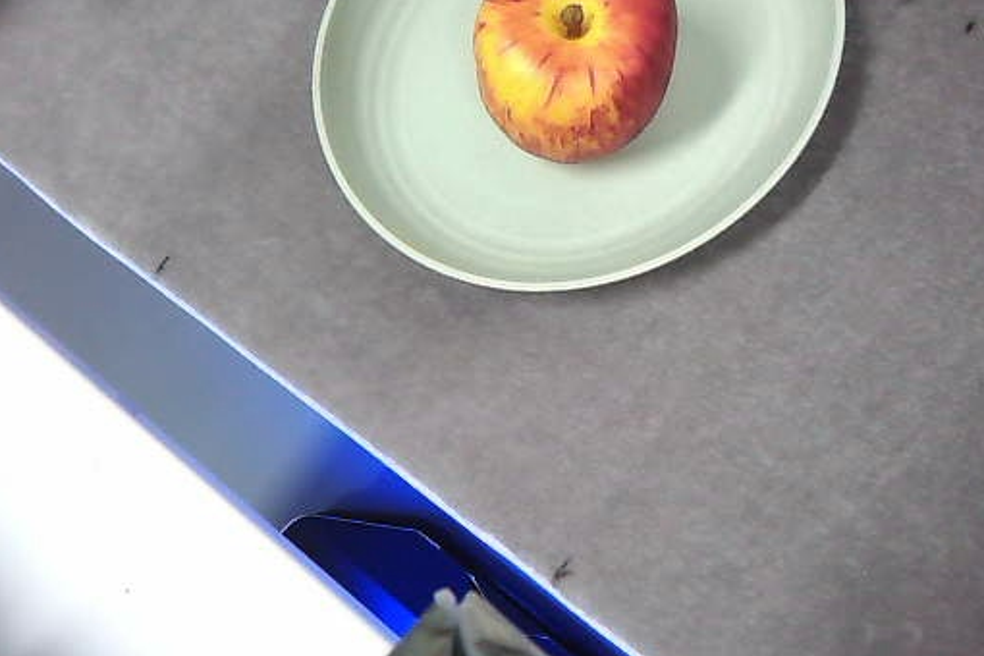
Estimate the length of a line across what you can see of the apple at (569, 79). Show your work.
Real size ≈ 6.5 cm
Endpoints: (477, 79), (668, 79)
Size in the image = 668 - 477 = 191 px
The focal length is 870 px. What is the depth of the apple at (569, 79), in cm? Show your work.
Depth = focal length * real size / size in the image = 870 * 6.5 / 191 = 29.6 cm
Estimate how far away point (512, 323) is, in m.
0.339
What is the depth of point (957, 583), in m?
0.284
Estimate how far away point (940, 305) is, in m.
0.302
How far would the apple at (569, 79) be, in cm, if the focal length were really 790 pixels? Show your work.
Depth = focal length * real size / size in the image = 790 * 6.5 / 191 = 26.9 cm
